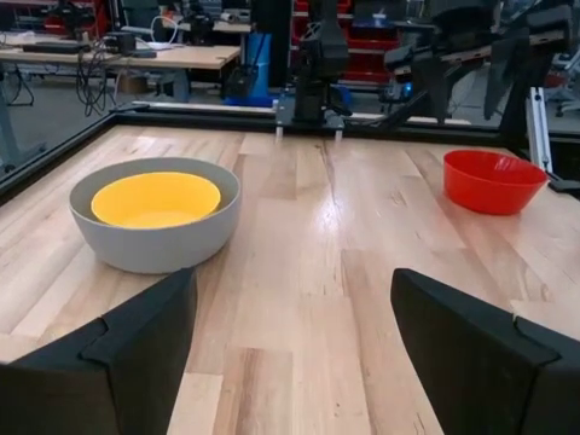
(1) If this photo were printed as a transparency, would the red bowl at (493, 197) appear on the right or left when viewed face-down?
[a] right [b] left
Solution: [b] left
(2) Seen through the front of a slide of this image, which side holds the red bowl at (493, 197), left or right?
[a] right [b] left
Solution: [a] right
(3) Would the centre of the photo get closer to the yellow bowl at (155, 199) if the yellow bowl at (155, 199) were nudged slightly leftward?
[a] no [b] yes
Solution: [a] no
